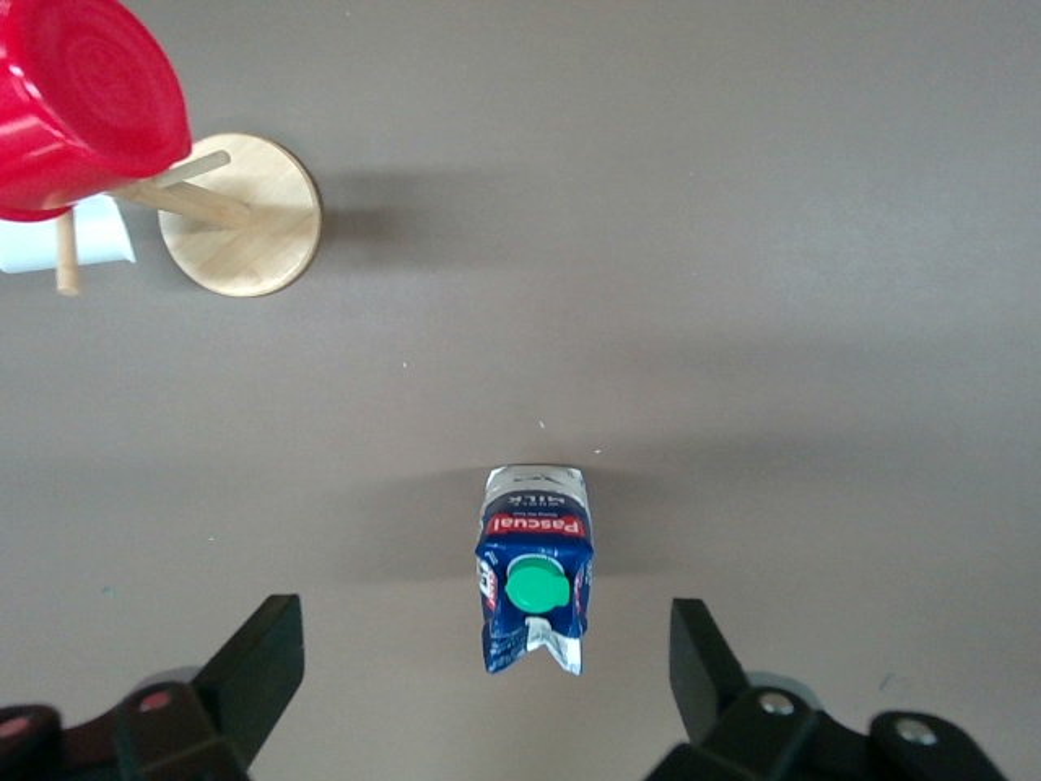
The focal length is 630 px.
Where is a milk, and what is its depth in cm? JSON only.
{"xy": [534, 586], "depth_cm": 35.0}
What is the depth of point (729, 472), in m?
0.54
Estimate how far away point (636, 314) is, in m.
0.52
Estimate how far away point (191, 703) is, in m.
0.10
